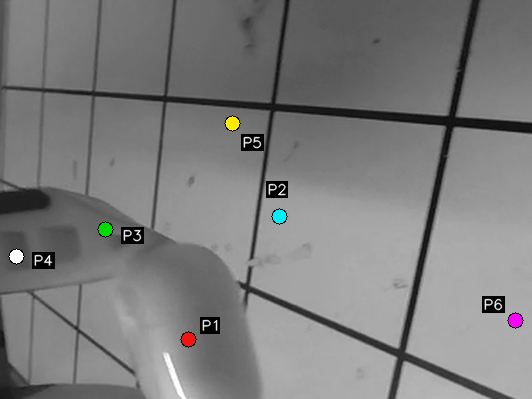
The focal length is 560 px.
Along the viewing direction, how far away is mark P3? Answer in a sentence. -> Along the camera's viewing axis, mark P3 is 14.3 cm out.
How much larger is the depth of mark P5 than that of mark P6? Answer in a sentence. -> The front-to-back separation from mark P6 back to mark P5 is 11.3 cm.
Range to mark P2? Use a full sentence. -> The distance between the camera and mark P2 comes out to 30.0 cm.
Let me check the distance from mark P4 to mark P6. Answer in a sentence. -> The Euclidean distance from mark P4 to mark P6 measures 17.7 cm.
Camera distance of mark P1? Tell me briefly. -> Measured from the camera, mark P1 is 12.7 cm away.
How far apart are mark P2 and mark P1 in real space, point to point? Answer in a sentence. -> A string stretched from mark P2 to mark P1 would measure 17.7 cm.
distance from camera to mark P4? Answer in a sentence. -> From the viewpoint of this photo, mark P4 is 13.7 cm away.
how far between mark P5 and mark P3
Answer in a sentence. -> In the real scene, mark P5 and mark P3 are separated by 19.3 cm, point to point.
